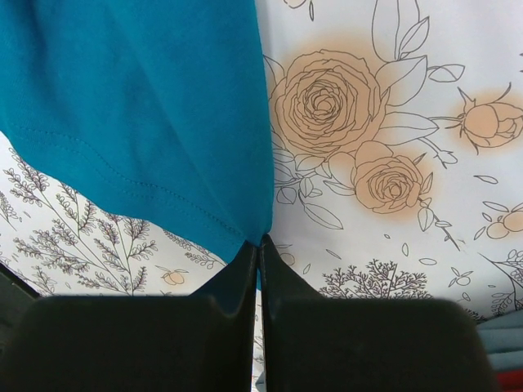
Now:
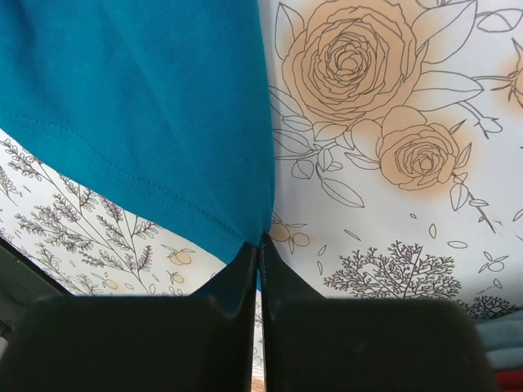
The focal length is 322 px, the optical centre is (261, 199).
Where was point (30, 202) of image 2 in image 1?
[29, 227]
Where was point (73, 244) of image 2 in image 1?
[70, 266]
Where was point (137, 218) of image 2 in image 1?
[134, 239]
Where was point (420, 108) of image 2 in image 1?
[387, 142]
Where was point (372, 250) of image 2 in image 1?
[352, 268]
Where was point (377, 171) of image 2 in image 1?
[353, 196]
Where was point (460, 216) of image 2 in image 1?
[428, 236]
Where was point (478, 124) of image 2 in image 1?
[437, 156]
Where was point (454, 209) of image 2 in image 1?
[423, 230]
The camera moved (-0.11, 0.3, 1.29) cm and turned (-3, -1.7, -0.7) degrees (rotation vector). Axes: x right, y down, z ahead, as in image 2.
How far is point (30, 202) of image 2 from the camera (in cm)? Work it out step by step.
Same point in image 1: (29, 227)
Lens distortion: small
Without the rotation = (29, 227) rotated by (3, 1.7, 0.7) degrees = (44, 207)
Disparity in x = 44 − 30 = 14 px
Pixels from centre = 44 − 261 = -217 px
Depth = (focal length × move right − pixels from centre × move ahead) ÷ disparity = (322 × (-0.11) − (-217) × 1.29) ÷ 14 = (-35.42 − (-279.93)) ÷ 14 = 244.51 ÷ 14 = 17.5 cm
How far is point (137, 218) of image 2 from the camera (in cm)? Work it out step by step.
Same point in image 1: (134, 239)
Lens distortion: small
Without the rotation = (134, 239) rotated by (3, 1.7, 0.7) degrees = (145, 220)
Disparity in x = 145 − 137 = 8 px, too small to triangulate
Estimated depth ≈ 16.6 cm
